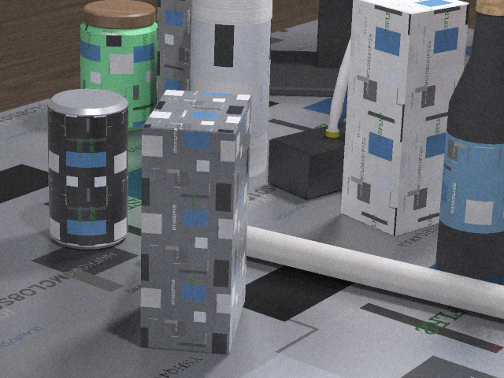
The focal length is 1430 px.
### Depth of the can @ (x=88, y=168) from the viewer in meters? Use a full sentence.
The distance from the camera to the can @ (x=88, y=168) is 1.16 meters.

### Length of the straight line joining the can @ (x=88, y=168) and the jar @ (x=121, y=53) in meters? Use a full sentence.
The distance of the can @ (x=88, y=168) from the jar @ (x=121, y=53) is about 0.32 meters.

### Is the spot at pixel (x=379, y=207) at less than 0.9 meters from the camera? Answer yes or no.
No

